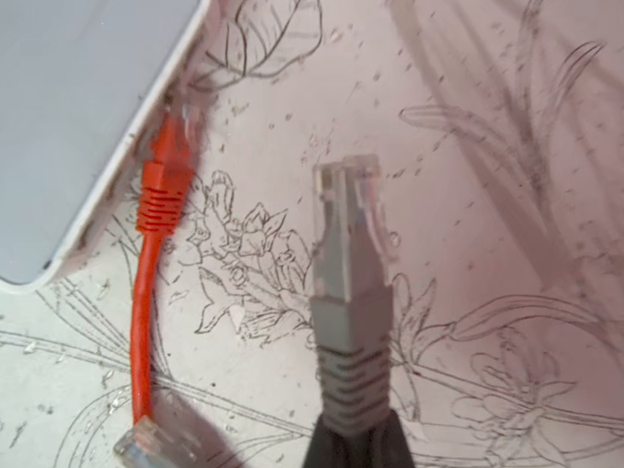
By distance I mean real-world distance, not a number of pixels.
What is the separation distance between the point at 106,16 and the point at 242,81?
0.147 ft

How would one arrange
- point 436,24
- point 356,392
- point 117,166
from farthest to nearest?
point 436,24 → point 117,166 → point 356,392

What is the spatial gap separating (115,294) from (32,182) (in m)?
0.043

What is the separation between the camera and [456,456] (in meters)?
0.182

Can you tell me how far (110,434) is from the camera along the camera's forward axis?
0.173m

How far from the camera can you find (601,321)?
181mm

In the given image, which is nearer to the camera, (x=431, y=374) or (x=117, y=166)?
(x=117, y=166)

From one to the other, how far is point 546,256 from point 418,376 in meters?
0.063

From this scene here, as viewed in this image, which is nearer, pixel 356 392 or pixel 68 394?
pixel 356 392

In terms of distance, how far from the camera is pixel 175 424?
17.4 centimetres

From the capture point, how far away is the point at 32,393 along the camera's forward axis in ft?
0.559

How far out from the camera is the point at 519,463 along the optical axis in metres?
0.183

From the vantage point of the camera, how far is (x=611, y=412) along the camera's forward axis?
18.5 centimetres

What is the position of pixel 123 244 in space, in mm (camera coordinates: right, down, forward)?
(-60, 2, 168)

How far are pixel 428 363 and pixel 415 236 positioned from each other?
4.2 cm

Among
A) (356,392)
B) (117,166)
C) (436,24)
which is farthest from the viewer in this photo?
(436,24)

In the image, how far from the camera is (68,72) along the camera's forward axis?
141 millimetres

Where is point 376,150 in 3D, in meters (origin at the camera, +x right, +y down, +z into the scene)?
(0.024, -0.029, 0.170)

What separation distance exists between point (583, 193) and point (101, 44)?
6.76 inches

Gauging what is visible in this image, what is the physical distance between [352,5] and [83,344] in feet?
0.455

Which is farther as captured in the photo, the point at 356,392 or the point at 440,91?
the point at 440,91

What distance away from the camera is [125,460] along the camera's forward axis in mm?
161

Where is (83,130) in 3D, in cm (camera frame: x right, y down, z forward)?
(-6.4, -2.9, 14.2)
